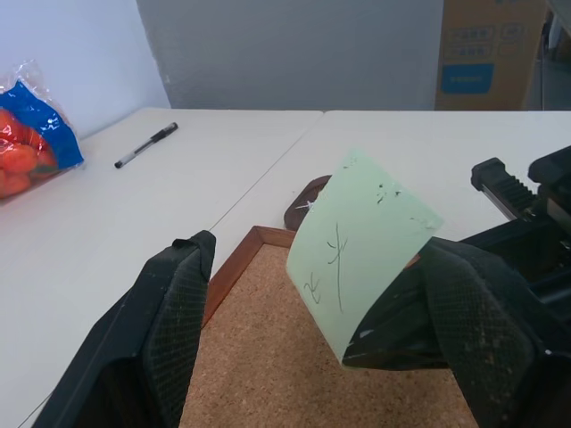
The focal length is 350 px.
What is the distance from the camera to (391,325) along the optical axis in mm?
100

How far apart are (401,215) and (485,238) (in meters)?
0.066

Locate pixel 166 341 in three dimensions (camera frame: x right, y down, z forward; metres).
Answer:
(-0.022, 0.023, 0.066)

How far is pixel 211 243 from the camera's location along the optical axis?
104 mm

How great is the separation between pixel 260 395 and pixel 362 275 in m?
0.112

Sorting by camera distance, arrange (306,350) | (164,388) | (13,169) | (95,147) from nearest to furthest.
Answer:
(164,388)
(306,350)
(13,169)
(95,147)

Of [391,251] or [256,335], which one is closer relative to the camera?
[391,251]

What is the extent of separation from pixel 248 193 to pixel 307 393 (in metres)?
0.231

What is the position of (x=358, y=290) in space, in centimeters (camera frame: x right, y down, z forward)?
(2.1, 2.1, 10.2)

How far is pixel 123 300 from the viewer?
0.073 meters

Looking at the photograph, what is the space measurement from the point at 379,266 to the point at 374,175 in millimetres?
29

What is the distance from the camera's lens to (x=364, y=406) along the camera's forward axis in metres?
0.166

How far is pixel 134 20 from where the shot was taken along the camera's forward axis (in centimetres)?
68.3

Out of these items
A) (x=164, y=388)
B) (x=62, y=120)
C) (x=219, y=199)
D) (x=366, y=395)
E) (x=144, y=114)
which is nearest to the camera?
(x=164, y=388)

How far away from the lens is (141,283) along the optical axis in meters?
0.072

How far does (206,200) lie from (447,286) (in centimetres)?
31.7

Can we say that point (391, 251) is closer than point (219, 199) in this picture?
Yes

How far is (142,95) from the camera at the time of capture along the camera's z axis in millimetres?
730

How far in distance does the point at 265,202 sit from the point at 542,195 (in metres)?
0.248

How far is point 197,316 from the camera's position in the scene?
0.087 metres

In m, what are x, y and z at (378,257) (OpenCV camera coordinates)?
(0.026, 0.011, 0.098)

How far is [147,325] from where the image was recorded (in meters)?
0.062
